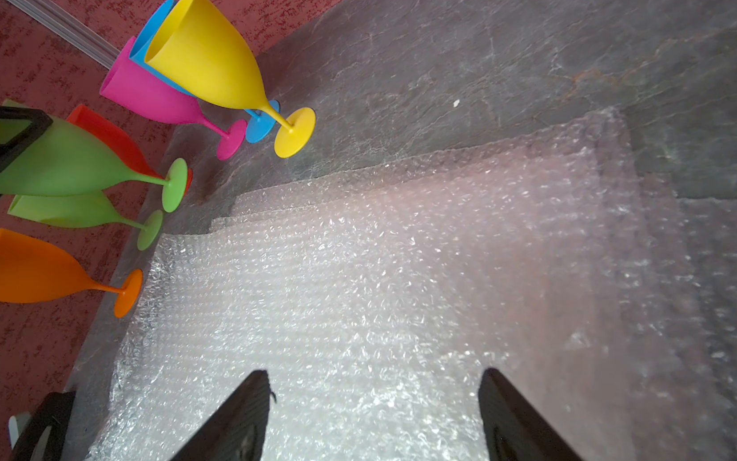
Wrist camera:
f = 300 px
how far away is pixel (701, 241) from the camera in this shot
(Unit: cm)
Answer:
15.6 cm.
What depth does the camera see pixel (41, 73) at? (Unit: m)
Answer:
0.571 m.
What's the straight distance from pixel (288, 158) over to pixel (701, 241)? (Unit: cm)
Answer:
38.1 cm.
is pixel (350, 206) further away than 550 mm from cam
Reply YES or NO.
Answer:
NO.
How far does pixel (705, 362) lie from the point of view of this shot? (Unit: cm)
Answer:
14.2 cm.
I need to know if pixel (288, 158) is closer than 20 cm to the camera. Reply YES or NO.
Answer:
NO.
